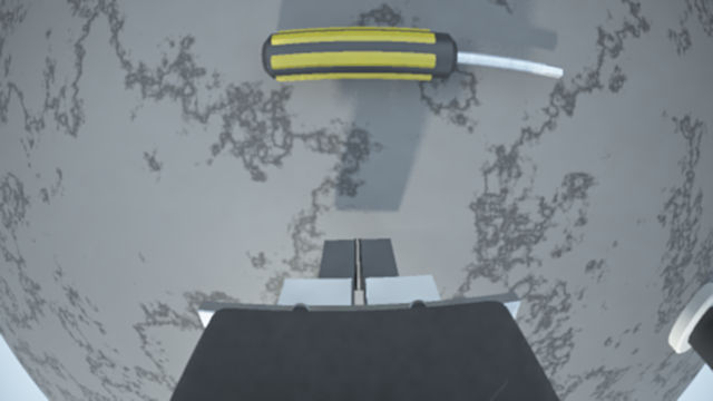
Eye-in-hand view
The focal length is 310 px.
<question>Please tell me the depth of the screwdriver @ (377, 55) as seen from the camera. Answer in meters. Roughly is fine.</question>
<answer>About 0.10 meters.</answer>
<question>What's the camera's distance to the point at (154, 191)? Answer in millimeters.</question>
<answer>About 147 millimeters.</answer>
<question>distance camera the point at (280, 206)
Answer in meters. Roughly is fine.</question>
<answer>About 0.15 meters.</answer>
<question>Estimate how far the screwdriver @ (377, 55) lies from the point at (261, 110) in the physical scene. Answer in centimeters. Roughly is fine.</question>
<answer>About 6 centimeters.</answer>
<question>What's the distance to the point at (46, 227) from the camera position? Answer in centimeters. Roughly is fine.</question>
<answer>About 16 centimeters.</answer>
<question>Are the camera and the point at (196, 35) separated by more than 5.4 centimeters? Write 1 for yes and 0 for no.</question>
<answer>1</answer>
